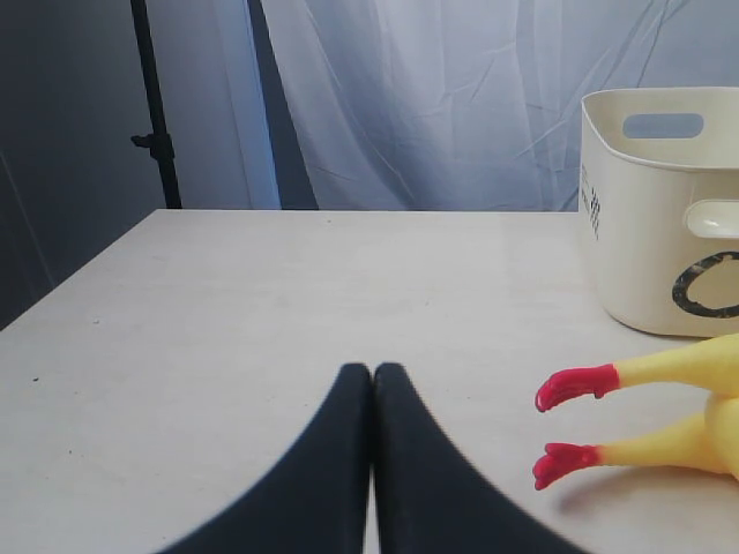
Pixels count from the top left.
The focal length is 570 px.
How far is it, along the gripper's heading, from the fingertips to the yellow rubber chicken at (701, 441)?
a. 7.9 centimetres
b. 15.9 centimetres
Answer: b. 15.9 centimetres
